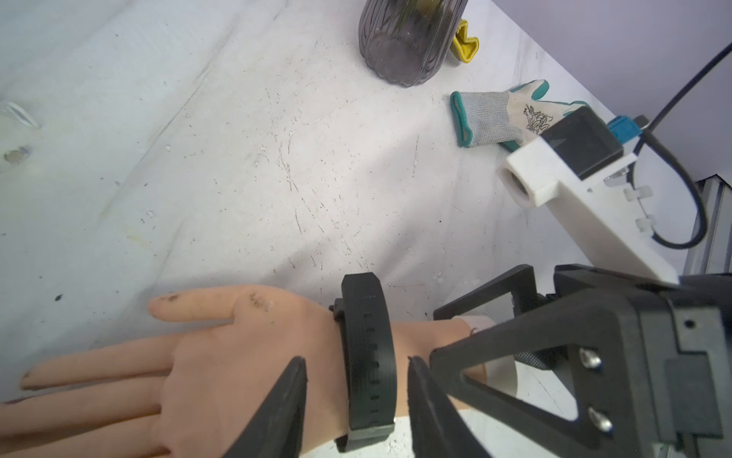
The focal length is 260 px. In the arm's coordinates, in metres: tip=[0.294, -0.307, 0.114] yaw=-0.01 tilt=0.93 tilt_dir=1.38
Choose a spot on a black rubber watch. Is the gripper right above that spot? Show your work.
Black rubber watch: pixel (359, 310)
Going straight down, the gripper lands at: (346, 368)
Error right in the image ≈ 0.006 m
Error up in the image ≈ 0.024 m
Image right, in the arm's axes = (cos(yaw), sin(yaw)) = (cos(-0.01), sin(-0.01)) = (1.000, -0.010)
Image up, in the arm's axes = (-sin(yaw), cos(yaw)) = (0.010, 1.000)
Move = error right · image right + error up · image up = 0.006 · (1.000, -0.010) + 0.024 · (0.010, 1.000) = (0.006, 0.024) m
Goal = tip + move = (0.294, -0.307) + (0.006, 0.024) = (0.300, -0.283) m
Distance to move = √(0.006² + 0.024²) = 0.025 m
Lined up (within 0.02 m)? 0.025 ≥ 0.02, so no
